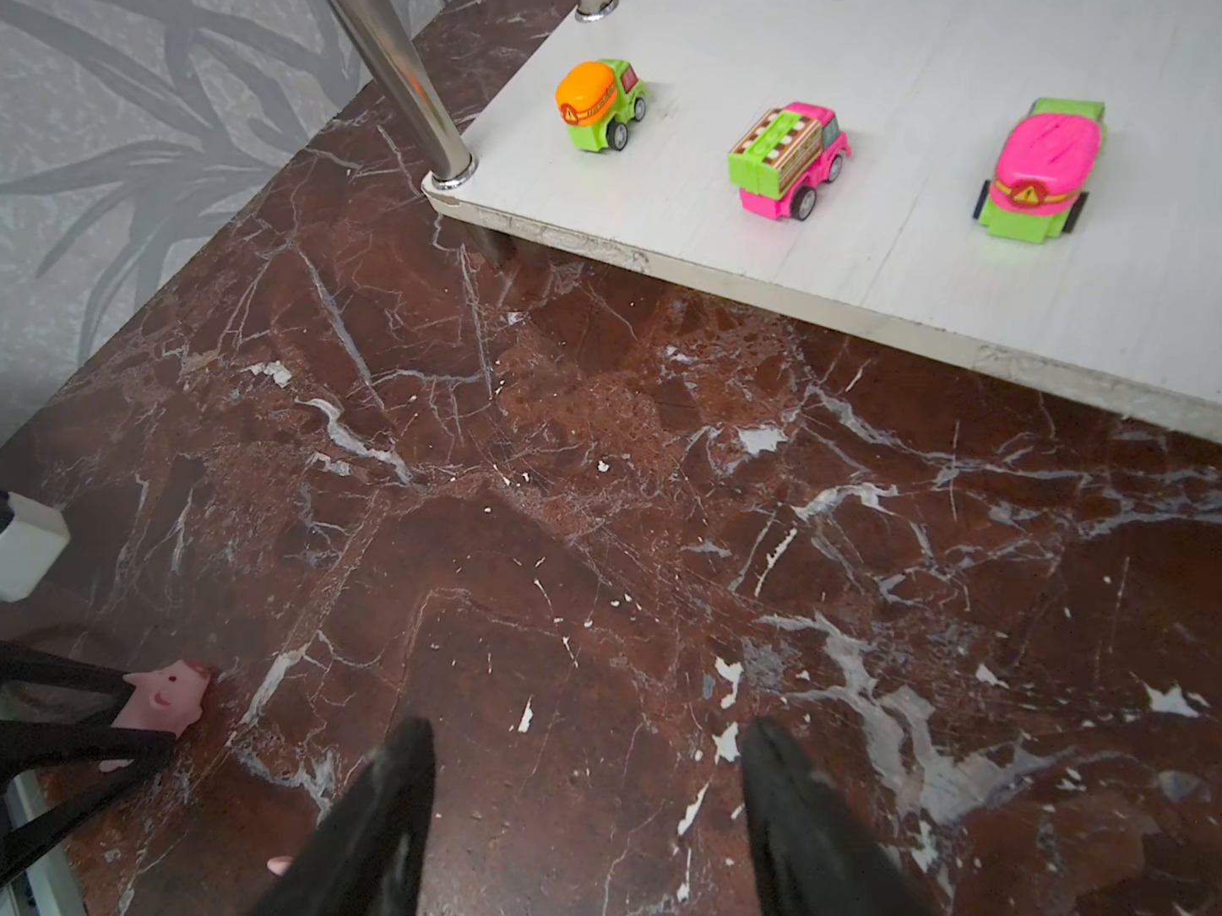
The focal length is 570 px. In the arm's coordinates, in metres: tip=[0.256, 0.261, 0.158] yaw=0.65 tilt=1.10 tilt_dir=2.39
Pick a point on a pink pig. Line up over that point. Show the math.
Pink pig: at (165, 704)
Going straight down, the gripper lands at: (703, 797)
Error right in the picture ≈ -0.260 m
Error up in the picture ≈ 0.043 m
Picture right, in the arm's axes = (cos(yaw), sin(yaw)) = (cos(0.65), sin(0.65)) = (0.796, 0.605)
Picture up, in the arm's axes = (-sin(yaw), cos(yaw)) = (-0.605, 0.796)
Move = error right × picture right + error up × picture up = -0.260 × (0.796, 0.605) + 0.043 × (-0.605, 0.796) = (-0.233, -0.123) m
Goal = tip + move = (0.256, 0.261) + (-0.233, -0.123) = (0.023, 0.138) m
Distance to move = √((-0.233)² + (-0.123)²) = 0.263 m
Lined up before the move (within 0.02 m)? 0.263 ≥ 0.02, so no
